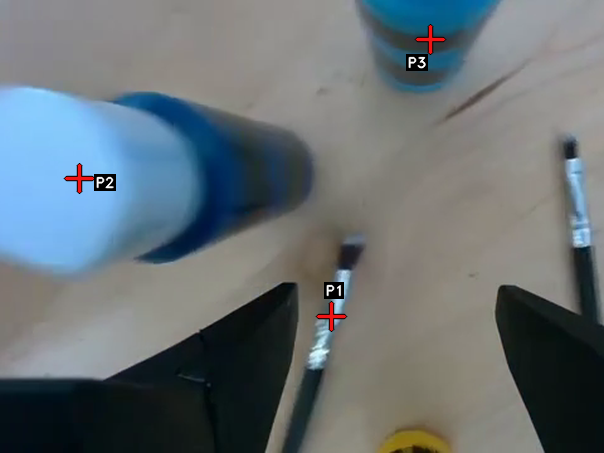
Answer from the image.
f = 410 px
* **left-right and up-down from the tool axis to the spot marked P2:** 4.8 cm to the left, then 4.3 cm up
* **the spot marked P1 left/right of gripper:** left
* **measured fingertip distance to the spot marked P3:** 6.4 cm
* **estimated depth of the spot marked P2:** 5.5 cm
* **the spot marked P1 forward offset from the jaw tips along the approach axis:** 3.9 cm
